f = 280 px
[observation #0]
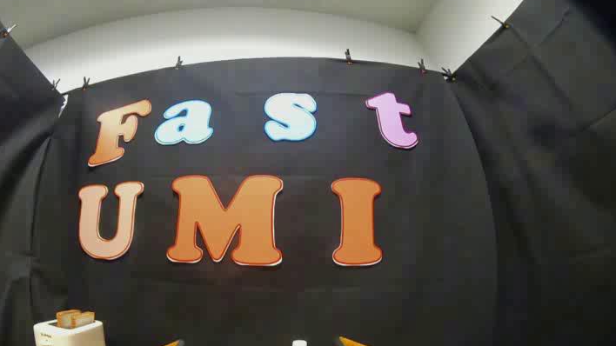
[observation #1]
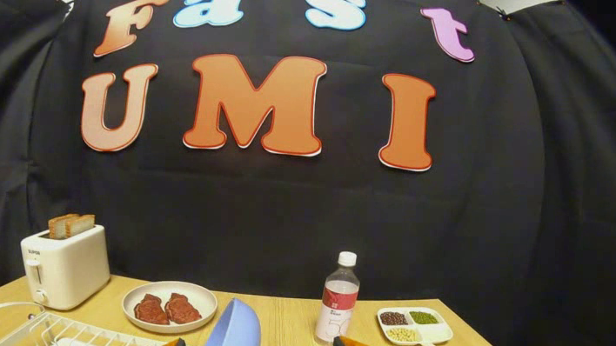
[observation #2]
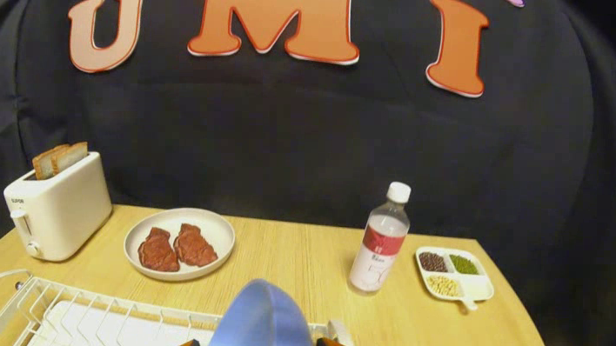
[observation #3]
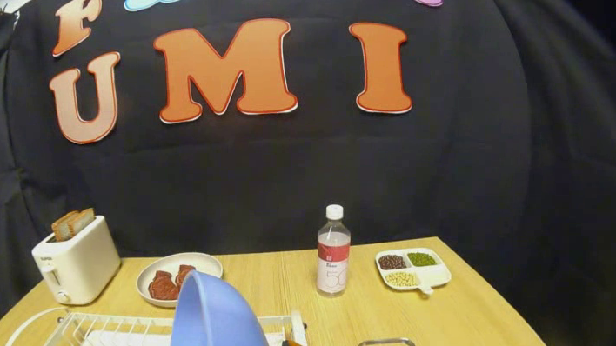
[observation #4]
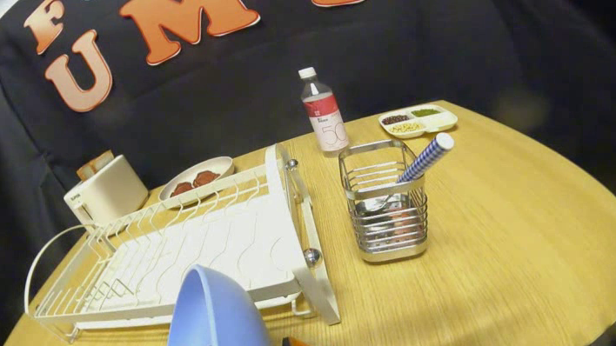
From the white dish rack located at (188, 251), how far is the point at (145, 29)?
about 74.1 centimetres

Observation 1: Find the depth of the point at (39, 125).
about 62.8 centimetres

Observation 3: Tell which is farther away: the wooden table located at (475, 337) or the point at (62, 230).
the point at (62, 230)

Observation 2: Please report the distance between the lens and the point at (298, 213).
about 65.9 centimetres

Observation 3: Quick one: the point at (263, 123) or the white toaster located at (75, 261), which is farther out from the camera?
the point at (263, 123)

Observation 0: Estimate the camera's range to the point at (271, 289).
about 72.6 centimetres

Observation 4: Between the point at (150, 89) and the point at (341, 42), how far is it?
about 55.5 centimetres

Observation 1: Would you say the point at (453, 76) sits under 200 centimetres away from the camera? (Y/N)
Y

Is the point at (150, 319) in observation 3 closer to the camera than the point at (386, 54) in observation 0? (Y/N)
Y

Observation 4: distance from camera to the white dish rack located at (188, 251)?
about 38.3 centimetres

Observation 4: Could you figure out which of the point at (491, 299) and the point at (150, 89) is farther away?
the point at (150, 89)

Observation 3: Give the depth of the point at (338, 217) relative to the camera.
about 46.0 centimetres

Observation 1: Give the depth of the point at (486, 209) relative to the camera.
about 72.2 centimetres

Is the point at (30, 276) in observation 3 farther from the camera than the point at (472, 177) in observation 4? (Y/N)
Y

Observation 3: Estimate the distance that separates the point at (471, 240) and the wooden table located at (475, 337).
about 53.4 centimetres

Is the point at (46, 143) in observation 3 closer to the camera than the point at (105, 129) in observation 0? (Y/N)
Y

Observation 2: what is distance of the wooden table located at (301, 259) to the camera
about 45.0 centimetres

